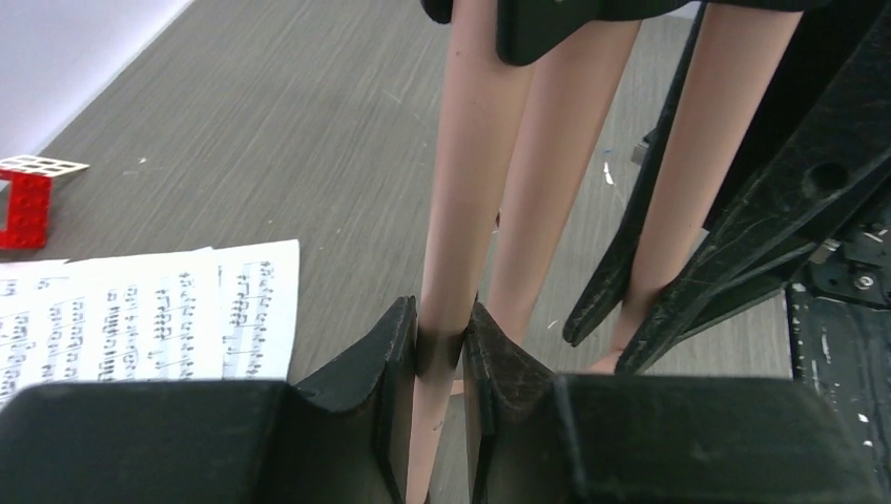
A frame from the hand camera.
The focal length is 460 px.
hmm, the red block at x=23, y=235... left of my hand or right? Going by the photo, left.
